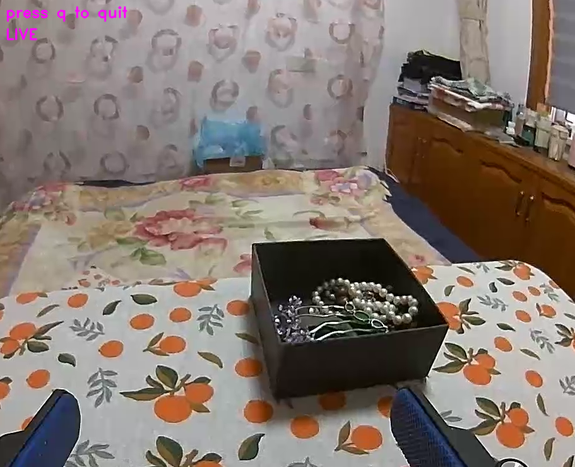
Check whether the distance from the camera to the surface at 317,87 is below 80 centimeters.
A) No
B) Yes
A) No
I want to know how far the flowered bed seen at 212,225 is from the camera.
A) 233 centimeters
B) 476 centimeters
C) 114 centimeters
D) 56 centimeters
C) 114 centimeters
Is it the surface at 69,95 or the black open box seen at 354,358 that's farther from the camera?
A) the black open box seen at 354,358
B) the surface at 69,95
B) the surface at 69,95
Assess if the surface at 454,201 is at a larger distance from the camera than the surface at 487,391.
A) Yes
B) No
A) Yes
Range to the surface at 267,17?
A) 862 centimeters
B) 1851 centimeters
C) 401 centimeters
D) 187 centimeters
D) 187 centimeters
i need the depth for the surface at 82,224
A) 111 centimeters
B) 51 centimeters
A) 111 centimeters
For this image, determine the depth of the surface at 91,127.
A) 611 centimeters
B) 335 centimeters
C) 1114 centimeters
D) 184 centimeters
D) 184 centimeters
